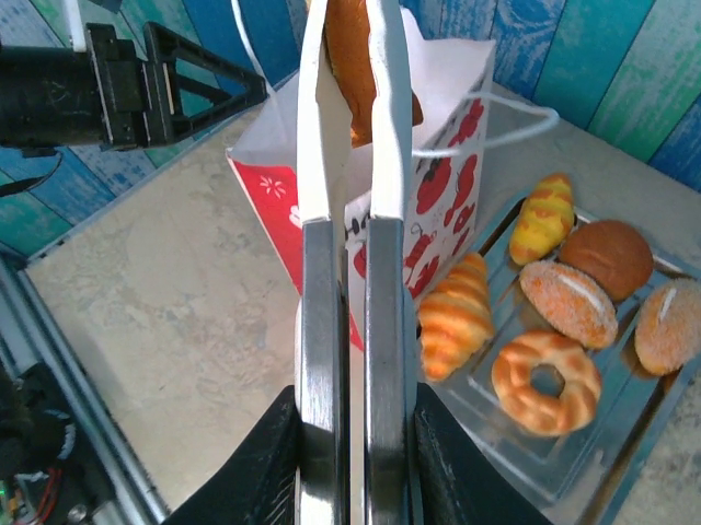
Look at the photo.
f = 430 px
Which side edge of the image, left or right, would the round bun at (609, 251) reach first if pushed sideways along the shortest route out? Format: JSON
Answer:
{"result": "right"}
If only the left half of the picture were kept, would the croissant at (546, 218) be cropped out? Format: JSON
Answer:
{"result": "yes"}
